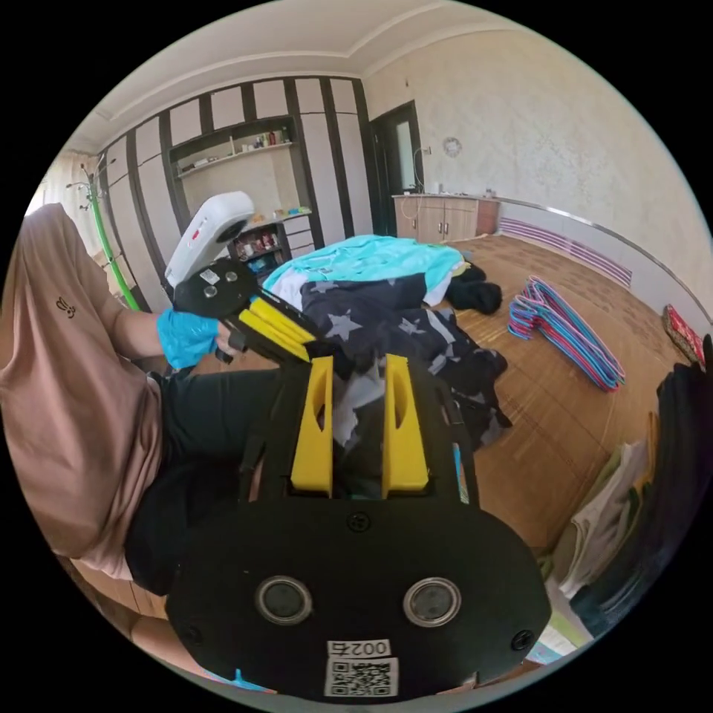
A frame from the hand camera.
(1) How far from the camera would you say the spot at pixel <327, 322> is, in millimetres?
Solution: around 440 millimetres
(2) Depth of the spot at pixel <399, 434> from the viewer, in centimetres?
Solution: around 7.3 centimetres
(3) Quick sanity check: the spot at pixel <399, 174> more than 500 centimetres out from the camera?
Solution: no
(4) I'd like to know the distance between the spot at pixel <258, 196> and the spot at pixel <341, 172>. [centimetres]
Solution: around 120.9 centimetres
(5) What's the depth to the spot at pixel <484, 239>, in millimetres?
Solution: around 1278 millimetres
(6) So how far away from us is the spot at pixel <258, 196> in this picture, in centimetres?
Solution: around 218.1 centimetres
